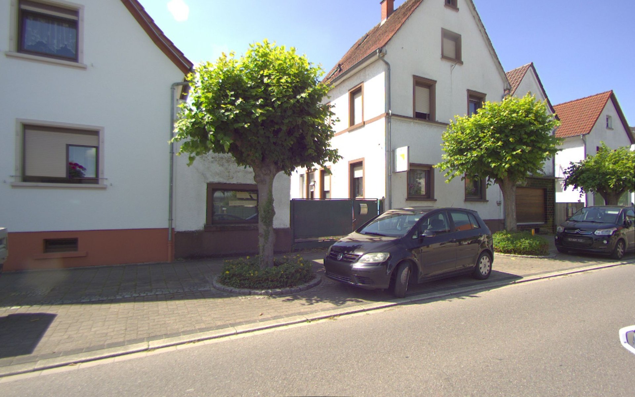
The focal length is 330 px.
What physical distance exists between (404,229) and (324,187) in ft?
36.7

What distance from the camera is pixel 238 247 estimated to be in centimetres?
994

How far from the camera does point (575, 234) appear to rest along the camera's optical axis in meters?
10.3

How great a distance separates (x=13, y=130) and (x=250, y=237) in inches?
241

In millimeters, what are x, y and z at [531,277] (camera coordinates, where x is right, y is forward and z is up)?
(4788, 7363, -1659)

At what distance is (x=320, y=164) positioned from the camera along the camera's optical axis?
7810mm

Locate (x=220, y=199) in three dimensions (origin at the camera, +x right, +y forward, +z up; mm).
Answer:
(-3051, 9982, 46)

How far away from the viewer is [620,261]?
9.43 metres

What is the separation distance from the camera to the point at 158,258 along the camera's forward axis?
8.82 m

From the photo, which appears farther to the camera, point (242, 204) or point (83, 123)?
point (242, 204)

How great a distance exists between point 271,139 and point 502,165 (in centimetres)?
735

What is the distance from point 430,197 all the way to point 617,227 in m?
5.99

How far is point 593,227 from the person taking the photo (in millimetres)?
10341

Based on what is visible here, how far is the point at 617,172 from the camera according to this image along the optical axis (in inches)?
538

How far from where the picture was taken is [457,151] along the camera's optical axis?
11343 mm

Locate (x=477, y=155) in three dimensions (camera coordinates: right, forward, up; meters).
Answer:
(5.10, 10.54, 1.40)

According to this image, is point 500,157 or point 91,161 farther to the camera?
point 500,157

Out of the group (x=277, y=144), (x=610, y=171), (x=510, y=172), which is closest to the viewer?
(x=277, y=144)

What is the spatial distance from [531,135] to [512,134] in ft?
2.05

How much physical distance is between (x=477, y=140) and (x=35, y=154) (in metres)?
12.4

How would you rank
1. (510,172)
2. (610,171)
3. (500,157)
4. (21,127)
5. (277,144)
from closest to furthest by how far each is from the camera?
(277,144) → (21,127) → (500,157) → (510,172) → (610,171)

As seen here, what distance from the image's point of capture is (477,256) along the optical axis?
709 centimetres
